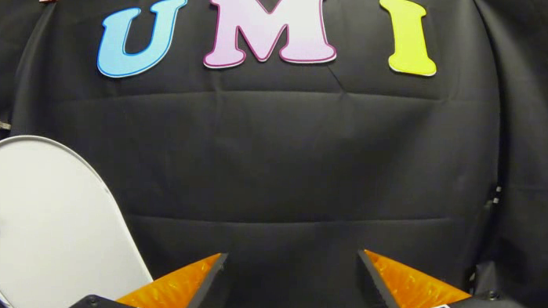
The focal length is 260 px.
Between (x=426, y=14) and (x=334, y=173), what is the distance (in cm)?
69.5

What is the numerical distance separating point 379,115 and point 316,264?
512mm

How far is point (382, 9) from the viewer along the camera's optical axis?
2.098ft

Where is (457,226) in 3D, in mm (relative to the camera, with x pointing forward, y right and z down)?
(639, 581, 268)

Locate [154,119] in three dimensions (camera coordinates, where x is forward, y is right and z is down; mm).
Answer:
(678, -343, -112)

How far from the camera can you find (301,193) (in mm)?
663

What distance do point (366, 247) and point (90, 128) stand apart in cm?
93.9

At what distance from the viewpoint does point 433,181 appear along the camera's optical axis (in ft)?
2.104

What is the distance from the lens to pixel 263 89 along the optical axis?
2.200ft

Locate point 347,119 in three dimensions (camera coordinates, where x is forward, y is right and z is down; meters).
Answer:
(0.660, 0.195, -0.106)

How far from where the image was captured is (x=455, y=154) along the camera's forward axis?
2.082 feet

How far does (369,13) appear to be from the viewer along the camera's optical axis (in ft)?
2.110

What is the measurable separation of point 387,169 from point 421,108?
232 mm

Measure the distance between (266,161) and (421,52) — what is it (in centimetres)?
60.2

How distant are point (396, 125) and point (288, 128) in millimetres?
302

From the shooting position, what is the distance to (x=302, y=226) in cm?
66.1

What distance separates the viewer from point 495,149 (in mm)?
616

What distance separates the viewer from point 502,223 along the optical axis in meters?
0.570
